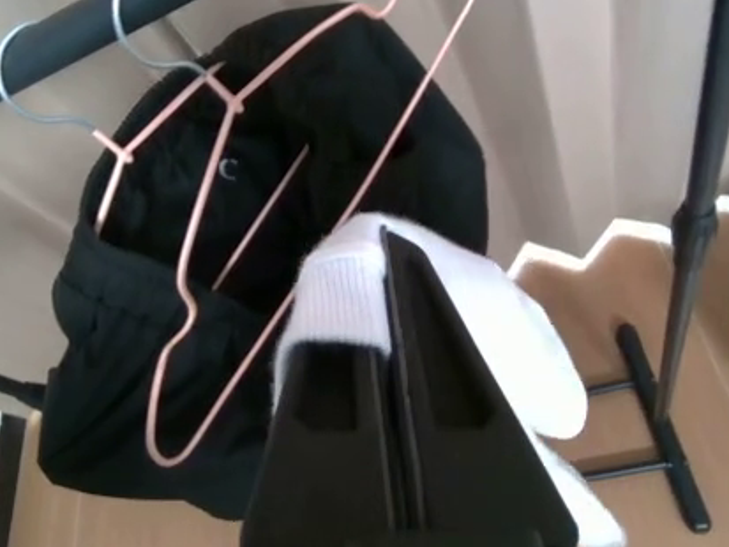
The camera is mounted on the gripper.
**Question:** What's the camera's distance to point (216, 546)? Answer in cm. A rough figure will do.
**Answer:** Approximately 141 cm

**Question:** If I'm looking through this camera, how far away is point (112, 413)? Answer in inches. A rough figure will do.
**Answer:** Approximately 16 in

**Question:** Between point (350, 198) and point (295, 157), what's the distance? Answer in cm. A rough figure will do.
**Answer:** Approximately 6 cm

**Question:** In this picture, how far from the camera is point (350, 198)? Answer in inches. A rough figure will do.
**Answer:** Approximately 20 in

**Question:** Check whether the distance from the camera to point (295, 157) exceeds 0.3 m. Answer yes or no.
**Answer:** Yes

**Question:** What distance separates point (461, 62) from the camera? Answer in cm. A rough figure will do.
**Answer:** Approximately 88 cm

